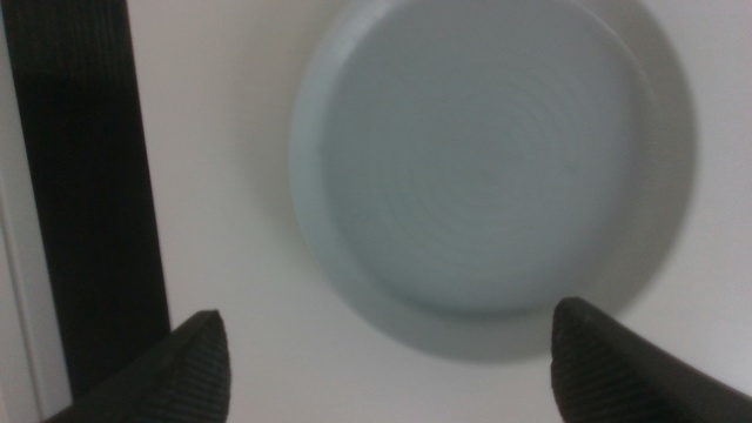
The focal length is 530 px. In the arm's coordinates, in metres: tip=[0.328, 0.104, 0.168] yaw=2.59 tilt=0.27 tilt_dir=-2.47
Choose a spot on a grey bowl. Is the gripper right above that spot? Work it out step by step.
Grey bowl: pixel (494, 165)
Where the gripper would land: (358, 244)
Gap right in the picture: about 0.066 m
Gap up in the picture: about 0.036 m
Picture right, in the arm's axes = (cos(yaw), sin(yaw)) = (cos(2.59), sin(2.59)) = (-0.852, 0.524)
Picture up, in the arm's axes = (-sin(yaw), cos(yaw)) = (-0.524, -0.852)
Move = gap right * picture right + gap up * picture up = 0.066 * (-0.852, 0.524) + 0.036 * (-0.524, -0.852) = (-0.075, 0.004) m
New position = tip + move = (0.328, 0.104) + (-0.075, 0.004) = (0.253, 0.108) m
Distance to move = sqrt((-0.075)^2 + 0.004^2) = 0.075 m
Lined up (within 0.02 m)? 0.075 >= 0.02, so no
